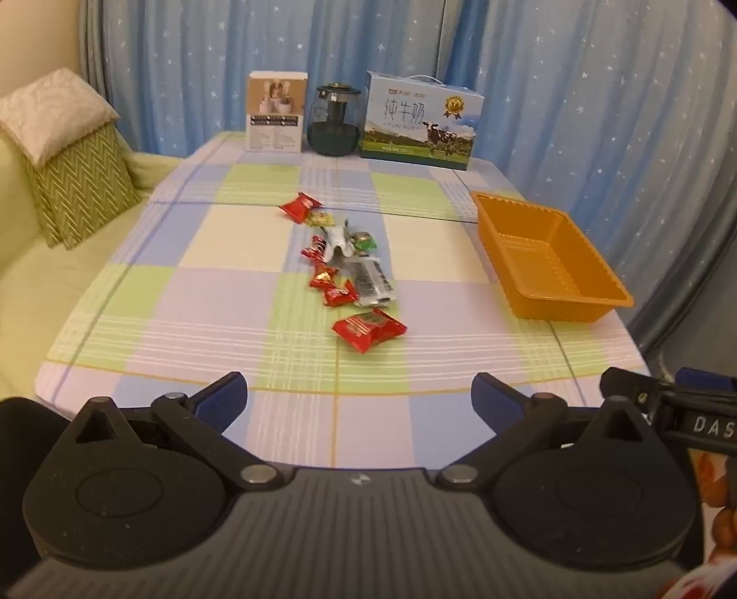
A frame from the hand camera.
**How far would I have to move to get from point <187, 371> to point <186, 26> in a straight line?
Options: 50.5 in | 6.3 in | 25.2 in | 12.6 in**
50.5 in

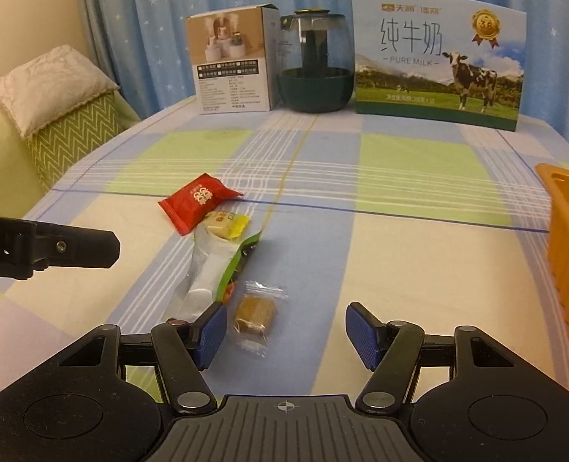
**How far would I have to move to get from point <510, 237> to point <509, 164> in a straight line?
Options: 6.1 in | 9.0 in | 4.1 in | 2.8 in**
6.1 in

